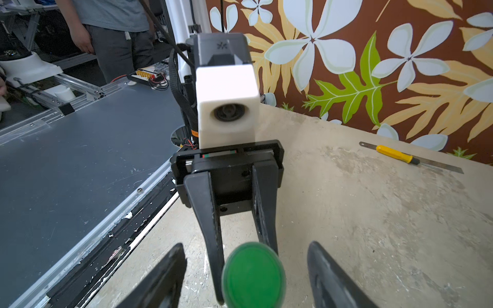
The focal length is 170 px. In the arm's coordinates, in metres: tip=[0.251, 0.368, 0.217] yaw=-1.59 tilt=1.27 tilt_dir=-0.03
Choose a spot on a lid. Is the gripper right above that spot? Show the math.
Lid: at (253, 275)
Where the gripper would land: (246, 252)
Gap right in the picture ≈ 0.003 m
Gap up in the picture ≈ -0.010 m
Picture right, in the arm's axes = (cos(yaw), sin(yaw)) = (cos(-1.59), sin(-1.59)) = (-0.019, -1.000)
Picture up, in the arm's axes = (-sin(yaw), cos(yaw)) = (1.000, -0.019)
Move = gap right * picture right + gap up * picture up = 0.003 * (-0.019, -1.000) + (-0.010) * (1.000, -0.019) = (-0.010, -0.003) m
Goal = tip + move = (0.251, 0.368) + (-0.010, -0.003) = (0.241, 0.365) m
Distance to move = sqrt((-0.010)^2 + (-0.003)^2) = 0.010 m
Lined up (within 0.02 m)? 0.010 < 0.02, so yes
